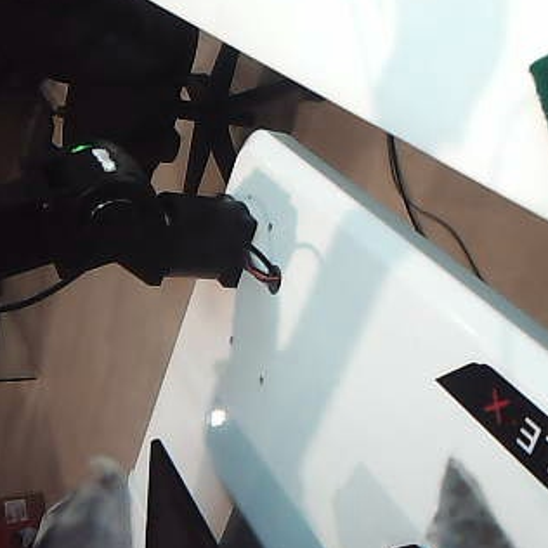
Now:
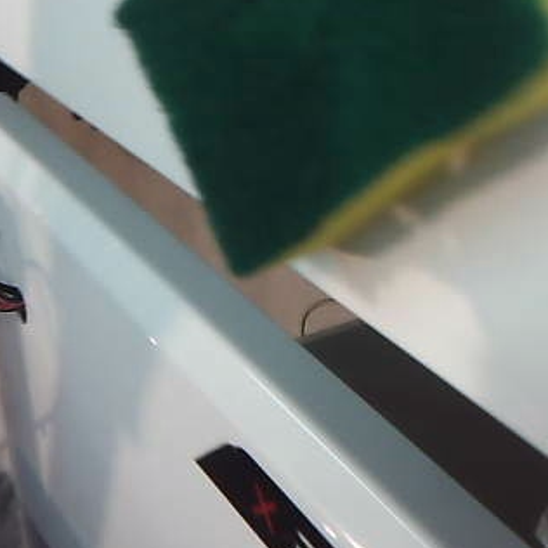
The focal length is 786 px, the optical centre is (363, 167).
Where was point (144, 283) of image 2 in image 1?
[418, 259]
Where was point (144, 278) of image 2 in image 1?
[418, 256]
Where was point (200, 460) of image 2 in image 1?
[440, 379]
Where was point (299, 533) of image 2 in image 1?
[526, 418]
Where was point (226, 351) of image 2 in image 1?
[483, 303]
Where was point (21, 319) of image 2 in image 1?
[271, 291]
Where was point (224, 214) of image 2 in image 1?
out of view
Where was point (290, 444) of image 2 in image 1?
[530, 360]
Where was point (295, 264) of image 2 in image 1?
out of view
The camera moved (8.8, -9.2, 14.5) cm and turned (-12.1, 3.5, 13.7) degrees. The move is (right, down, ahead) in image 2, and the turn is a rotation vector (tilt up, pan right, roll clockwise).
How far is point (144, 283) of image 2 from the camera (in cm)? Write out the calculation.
In image 1: (418, 259)
Lens distortion: small
Without the rotation = (418, 259) rotated by (12.1, -3.5, -13.7) degrees = (370, 84)
Disparity in x = 370 − 144 = 226 px
Pixels from centre = 370 − 363 = 7 px
Depth = (focal length × move right − pixels from centre × move ahead) / disparity = (786 × 8.8 − 7 × 14.5) / 226 = (6916.8 − 101.5) / 226 = 6815.3 / 226 = 30.2 cm
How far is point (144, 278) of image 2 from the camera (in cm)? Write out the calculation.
In image 1: (418, 256)
Lens distortion: small
Without the rotation = (418, 256) rotated by (12.1, -3.5, -13.7) degrees = (370, 81)
Disparity in x = 370 − 144 = 226 px
Pixels from centre = 370 − 363 = 7 px
Depth = (focal length × move right − pixels from centre × move ahead) / disparity = (786 × 8.8 − 7 × 14.5) / 226 = (6916.8 − 101.5) / 226 = 6815.3 / 226 = 30.2 cm
